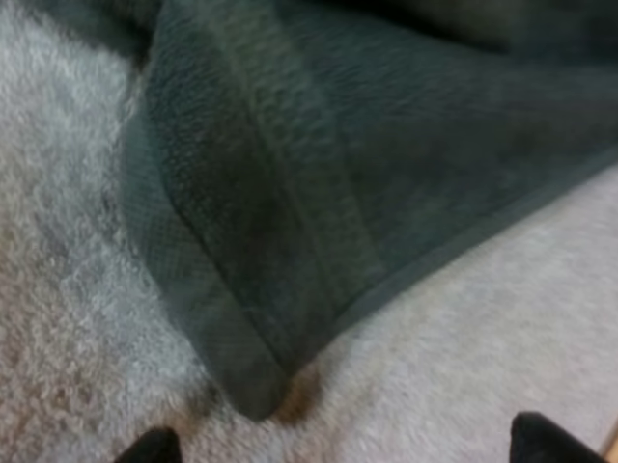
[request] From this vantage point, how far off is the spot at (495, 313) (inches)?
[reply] 9.6
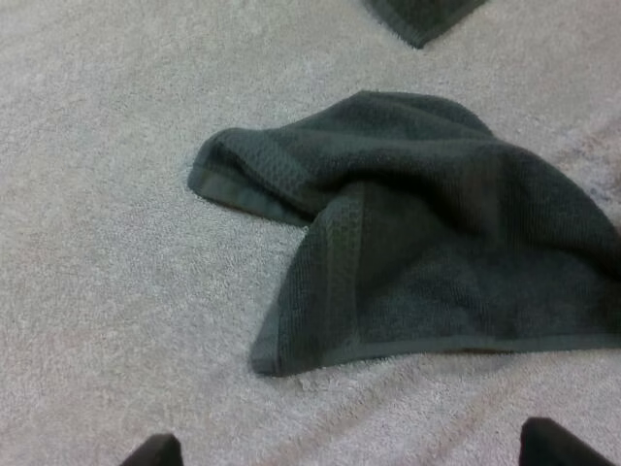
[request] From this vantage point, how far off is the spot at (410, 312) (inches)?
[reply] 14.3
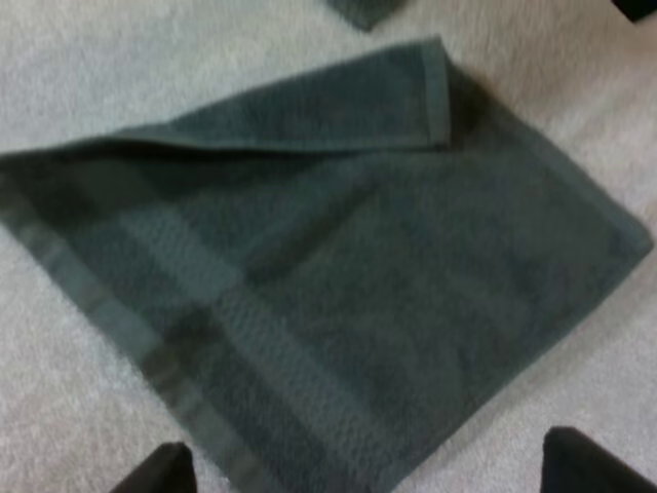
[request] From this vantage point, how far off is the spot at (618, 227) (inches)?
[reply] 15.8
